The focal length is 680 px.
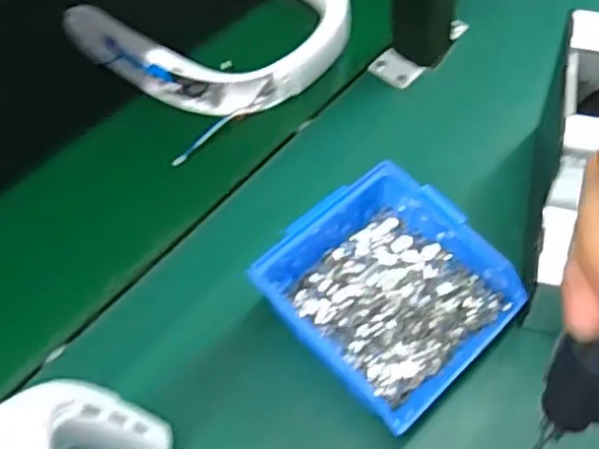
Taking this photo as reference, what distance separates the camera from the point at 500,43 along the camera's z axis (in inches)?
22.98

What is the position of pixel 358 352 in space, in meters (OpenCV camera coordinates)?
(0.041, 0.080, 0.449)

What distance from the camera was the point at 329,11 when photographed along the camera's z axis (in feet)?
1.993

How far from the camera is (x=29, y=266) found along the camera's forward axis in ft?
2.014

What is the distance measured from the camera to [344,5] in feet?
1.993

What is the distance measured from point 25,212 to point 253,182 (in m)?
0.184

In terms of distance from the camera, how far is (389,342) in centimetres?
44.7

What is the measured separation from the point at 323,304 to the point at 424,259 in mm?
75

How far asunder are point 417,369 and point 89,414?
0.615 ft

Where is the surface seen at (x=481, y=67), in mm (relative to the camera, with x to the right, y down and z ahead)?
(163, -141, 576)

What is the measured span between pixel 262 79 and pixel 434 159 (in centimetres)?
16.0

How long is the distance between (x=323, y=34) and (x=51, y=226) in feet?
0.900

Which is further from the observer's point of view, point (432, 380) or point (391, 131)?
point (391, 131)

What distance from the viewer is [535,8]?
23.36 inches

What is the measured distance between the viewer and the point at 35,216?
0.608 m

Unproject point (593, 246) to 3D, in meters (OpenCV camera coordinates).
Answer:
(0.087, 0.007, 0.188)

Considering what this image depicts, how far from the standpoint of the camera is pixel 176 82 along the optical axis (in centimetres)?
58.2

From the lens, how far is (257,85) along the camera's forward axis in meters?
0.581

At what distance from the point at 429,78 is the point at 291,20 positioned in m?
0.154
